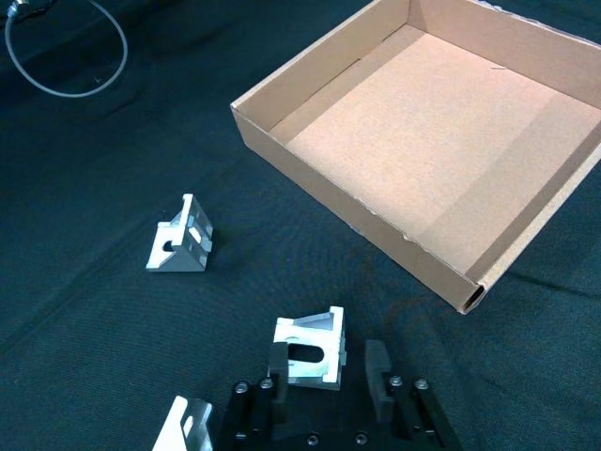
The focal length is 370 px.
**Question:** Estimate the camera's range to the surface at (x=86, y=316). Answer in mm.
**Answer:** about 232 mm

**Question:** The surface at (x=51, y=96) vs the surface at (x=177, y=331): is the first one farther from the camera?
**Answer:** yes

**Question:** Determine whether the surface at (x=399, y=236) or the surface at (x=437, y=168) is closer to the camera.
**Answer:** the surface at (x=399, y=236)

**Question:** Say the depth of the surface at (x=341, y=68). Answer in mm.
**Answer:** about 313 mm

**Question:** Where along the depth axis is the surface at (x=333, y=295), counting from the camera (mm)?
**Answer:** about 221 mm

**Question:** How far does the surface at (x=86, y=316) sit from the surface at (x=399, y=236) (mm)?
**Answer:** about 198 mm

